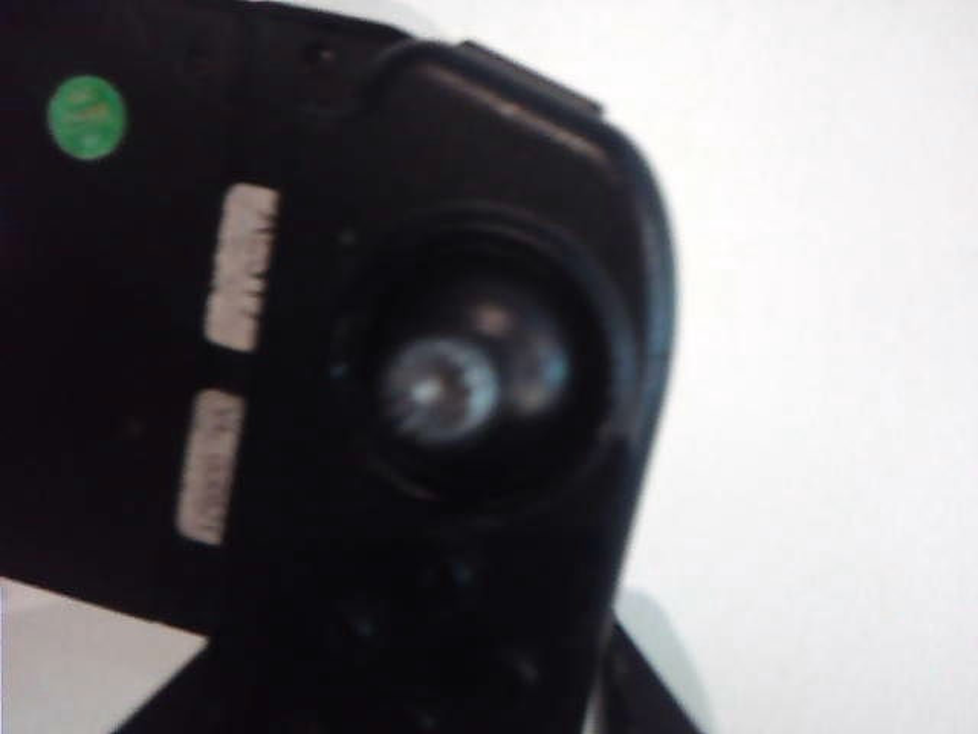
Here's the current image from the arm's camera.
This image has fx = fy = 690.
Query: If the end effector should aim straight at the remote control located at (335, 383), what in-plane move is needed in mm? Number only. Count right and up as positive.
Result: (-8, +41)
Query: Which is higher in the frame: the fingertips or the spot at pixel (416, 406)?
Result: the spot at pixel (416, 406)
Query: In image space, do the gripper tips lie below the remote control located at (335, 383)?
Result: yes
